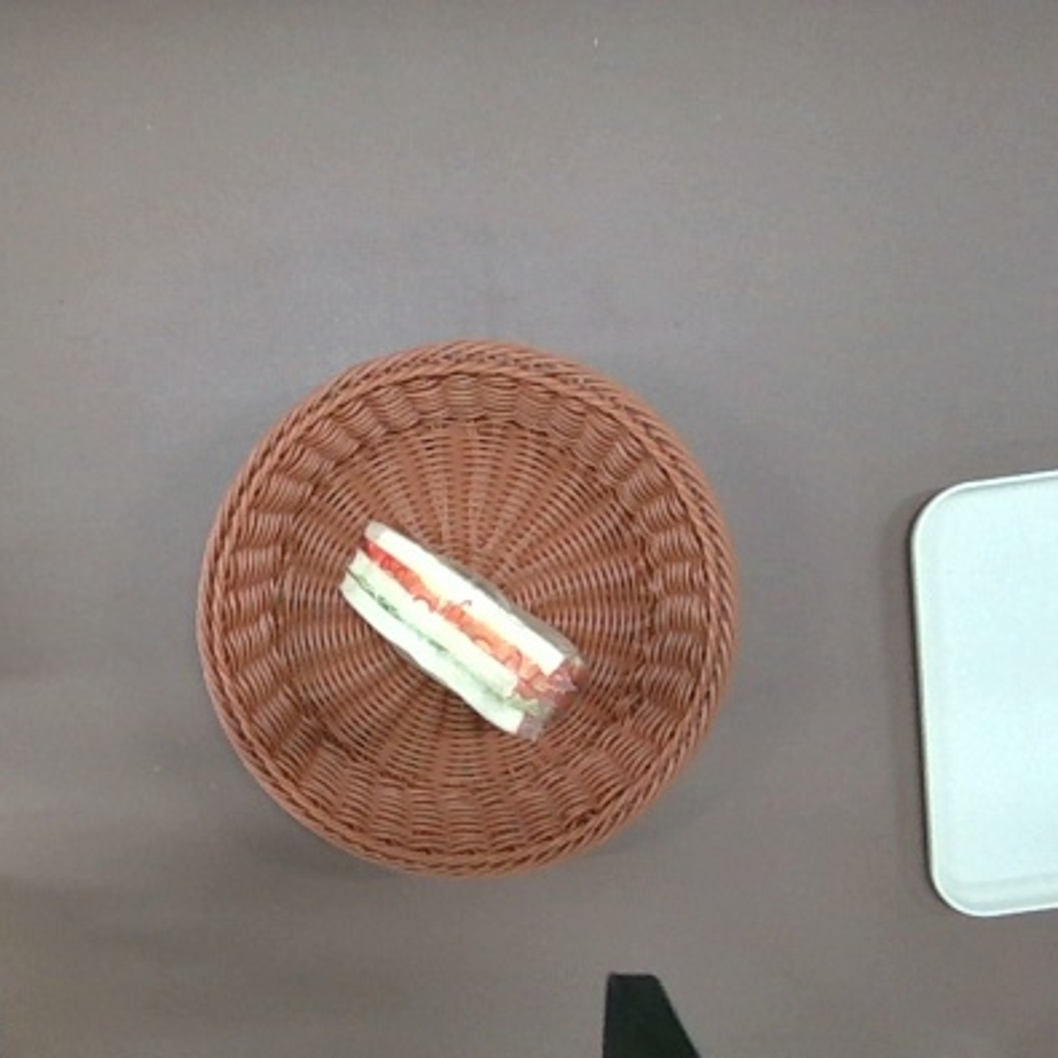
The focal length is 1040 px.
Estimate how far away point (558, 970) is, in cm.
65.7
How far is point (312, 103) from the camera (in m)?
0.580
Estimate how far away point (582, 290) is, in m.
0.593
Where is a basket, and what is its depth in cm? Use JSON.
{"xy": [301, 778], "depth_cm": 59.9}
